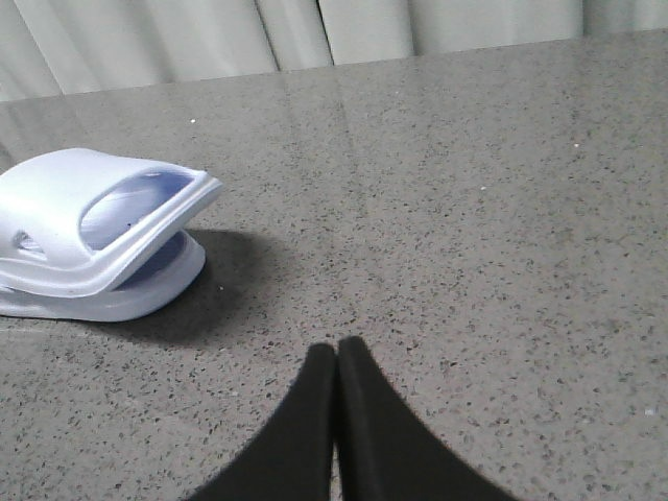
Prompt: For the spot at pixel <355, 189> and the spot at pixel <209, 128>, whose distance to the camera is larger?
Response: the spot at pixel <209, 128>

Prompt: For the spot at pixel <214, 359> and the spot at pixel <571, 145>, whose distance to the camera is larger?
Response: the spot at pixel <571, 145>

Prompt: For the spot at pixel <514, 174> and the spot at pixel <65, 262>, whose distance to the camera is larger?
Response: the spot at pixel <514, 174>

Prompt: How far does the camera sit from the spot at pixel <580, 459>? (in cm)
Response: 19.3cm

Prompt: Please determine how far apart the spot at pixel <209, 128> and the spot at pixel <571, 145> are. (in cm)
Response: 35.2cm

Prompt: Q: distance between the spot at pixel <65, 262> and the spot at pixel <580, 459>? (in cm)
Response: 24.2cm

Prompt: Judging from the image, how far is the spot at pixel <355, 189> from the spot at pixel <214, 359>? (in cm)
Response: 16.5cm

